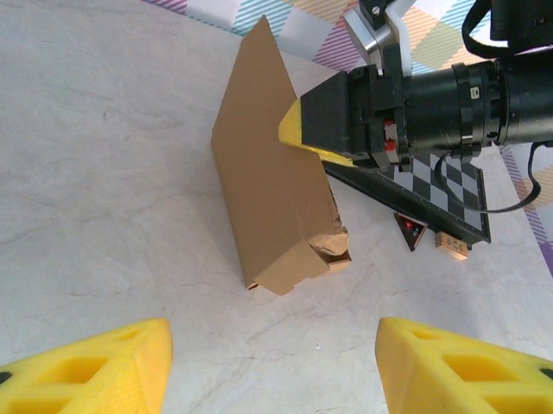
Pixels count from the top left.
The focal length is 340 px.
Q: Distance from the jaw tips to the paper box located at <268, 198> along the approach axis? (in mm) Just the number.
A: 225
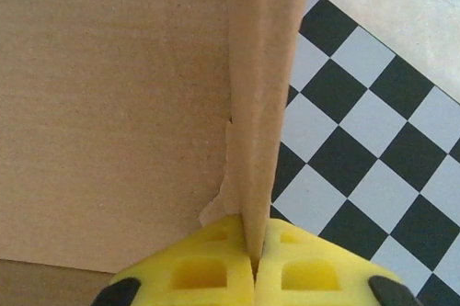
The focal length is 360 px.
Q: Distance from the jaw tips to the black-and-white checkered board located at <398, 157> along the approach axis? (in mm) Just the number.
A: 164
